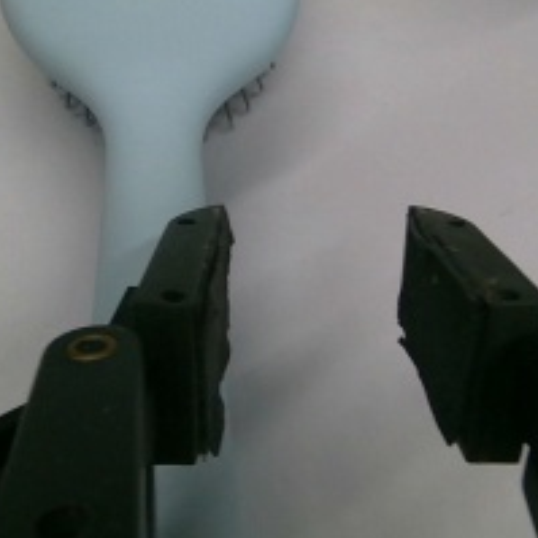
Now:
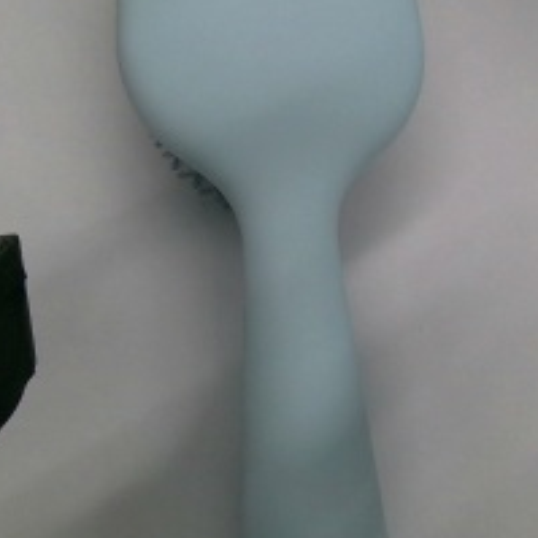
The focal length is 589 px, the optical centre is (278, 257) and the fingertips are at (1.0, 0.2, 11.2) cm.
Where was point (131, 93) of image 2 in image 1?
[6, 15]
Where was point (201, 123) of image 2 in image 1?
[68, 40]
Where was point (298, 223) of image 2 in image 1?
[158, 133]
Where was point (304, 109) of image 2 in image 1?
[171, 32]
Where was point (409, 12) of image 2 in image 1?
out of view
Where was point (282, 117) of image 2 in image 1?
[149, 38]
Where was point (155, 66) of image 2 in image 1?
out of view
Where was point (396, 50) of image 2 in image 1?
out of view
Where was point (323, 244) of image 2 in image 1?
[182, 154]
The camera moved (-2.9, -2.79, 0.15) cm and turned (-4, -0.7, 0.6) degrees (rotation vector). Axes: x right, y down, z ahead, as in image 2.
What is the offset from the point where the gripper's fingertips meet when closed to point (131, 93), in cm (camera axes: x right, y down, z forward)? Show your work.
Same point in image 1: (6, 15)
Lens distortion: small
With the camera's turn undone = (6, 15) rotated by (4, 0.7, -0.6) degrees = (3, -30)
Shift in x = 3 − 131 = -128 px
Pixels from centre = 3 − 278 = -275 px
Depth = (focal length × move right − pixels from centre × move ahead) ÷ shift = (589 × (-2.9) − (-275) × 0.15) ÷ (-128) = (-1708.1 − (-41.25)) ÷ (-128) = -1666.85 ÷ (-128) = 13.0 cm
Right of the camera = (x − centre x) × depth ÷ focal length = (131 − 278) × 13.0 ÷ 589 = -3.2 cm
Down from the camera = (y − centre y) × depth ÷ focal length = (93 − 257) × 13.0 ÷ 589 = -3.6 cm
From the fingertips = (right, down, depth) − fingertips = (-3.2, -3.6, 13.0) − (1.0, 0.2, 11.2) = (-4.2, -3.8, 1.8) cm
Between the fingers? no
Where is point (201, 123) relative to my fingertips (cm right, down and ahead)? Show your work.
Same point in image 1: (68, 40)
Lens distortion: small
With the camera's turn undone = (68, 40) rotated by (4, 0.7, -0.6) degrees = (68, -5)
Shift in x = 68 − 201 = -133 px
Pixels from centre = 68 − 278 = -210 px
Depth = (focal length × move right − pixels from centre × move ahead) ÷ shift = (589 × (-2.9) − (-210) × 0.15) ÷ (-133) = (-1708.1 − (-31.5)) ÷ (-133) = -1676.6 ÷ (-133) = 12.6 cm
Right of the camera = (x − centre x) × depth ÷ focal length = (201 − 278) × 12.6 ÷ 589 = -1.6 cm
Down from the camera = (y − centre y) × depth ÷ focal length = (123 − 257) × 12.6 ÷ 589 = -2.9 cm
From the fingertips = (right, down, depth) − fingertips = (-1.6, -2.9, 12.6) − (1.0, 0.2, 11.2) = (-2.6, -3.1, 1.4) cm
Between the fingers? no
